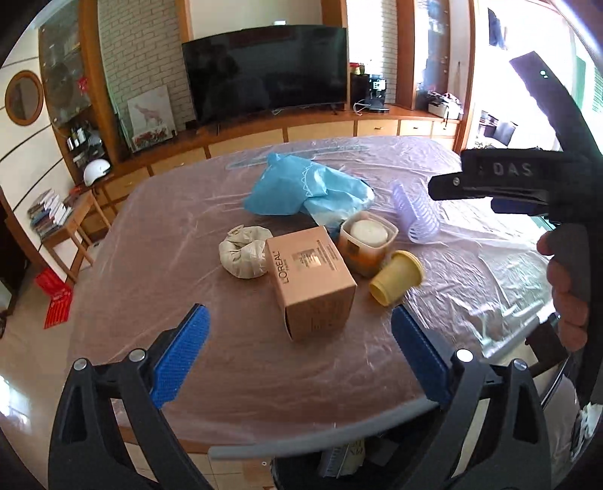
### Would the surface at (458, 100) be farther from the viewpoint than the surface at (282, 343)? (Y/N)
Y

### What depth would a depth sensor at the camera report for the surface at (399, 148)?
About 40.1 cm

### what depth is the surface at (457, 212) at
About 26.1 cm

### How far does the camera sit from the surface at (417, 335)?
About 7.9 cm

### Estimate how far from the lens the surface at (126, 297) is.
About 19.1 cm

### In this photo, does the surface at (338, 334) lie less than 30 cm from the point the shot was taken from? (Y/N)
Y

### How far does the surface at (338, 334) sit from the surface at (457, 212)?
About 23.9 cm

